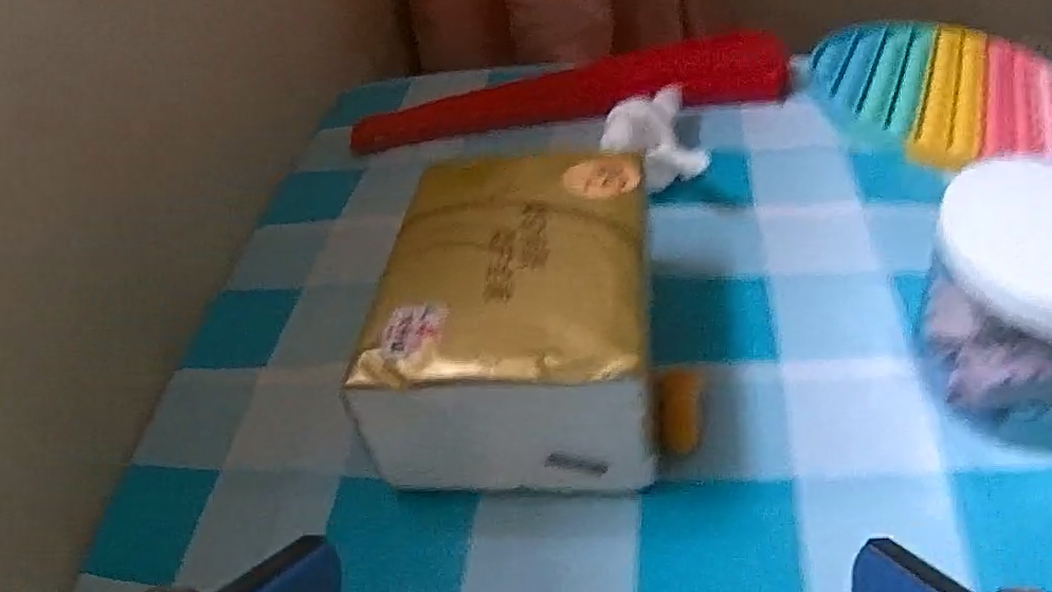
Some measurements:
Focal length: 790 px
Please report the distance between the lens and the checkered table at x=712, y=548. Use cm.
25.5 cm

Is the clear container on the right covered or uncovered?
Covered by a white lid

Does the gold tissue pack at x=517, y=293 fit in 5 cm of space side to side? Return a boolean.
false

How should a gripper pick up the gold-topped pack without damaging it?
Grip it gently by its opposite sides, without squeezing hard enough to crush it.

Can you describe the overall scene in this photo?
Several items sit on a surface with a blue-and-white checkered pattern, including a gold-topped rectangular pack, a long red tapered object and a crumpled white piece. A striped rainbow-coloured item and a clear container with a white top are on the right. Dark gripper tips show at the bottom edge, and what look like fingers are at the top.

